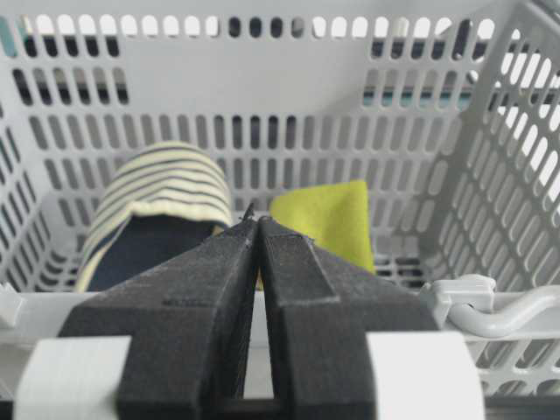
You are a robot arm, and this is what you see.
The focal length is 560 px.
Q: How much distance separates the camera from the spot at column 396, row 221? I need it in m. Digits only.
A: 0.535
Q: The spot at column 307, row 213 is it farther from camera than the spot at column 243, row 199?
A: no
Q: Range to the spot at column 508, row 16? I need it in m. Digits only.
A: 0.390
